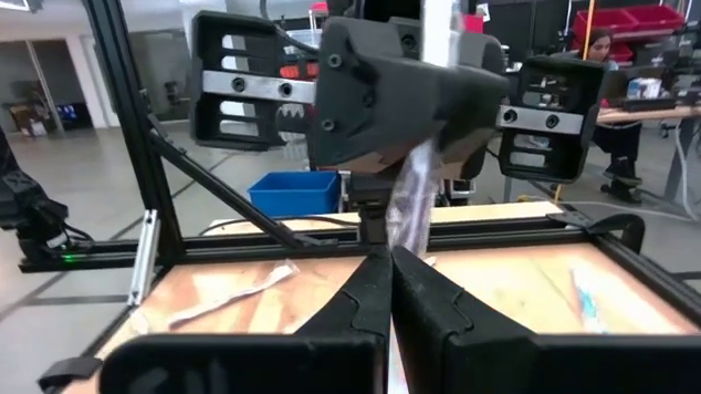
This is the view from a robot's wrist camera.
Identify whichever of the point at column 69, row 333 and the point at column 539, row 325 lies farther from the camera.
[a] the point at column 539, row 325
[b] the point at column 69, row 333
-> b
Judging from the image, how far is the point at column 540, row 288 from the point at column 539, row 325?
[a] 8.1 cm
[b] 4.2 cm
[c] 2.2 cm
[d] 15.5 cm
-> a
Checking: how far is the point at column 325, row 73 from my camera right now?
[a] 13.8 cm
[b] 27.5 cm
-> a
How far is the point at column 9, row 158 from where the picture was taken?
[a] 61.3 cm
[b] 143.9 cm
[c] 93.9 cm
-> a
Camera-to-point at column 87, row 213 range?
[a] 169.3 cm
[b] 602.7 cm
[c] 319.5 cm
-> c
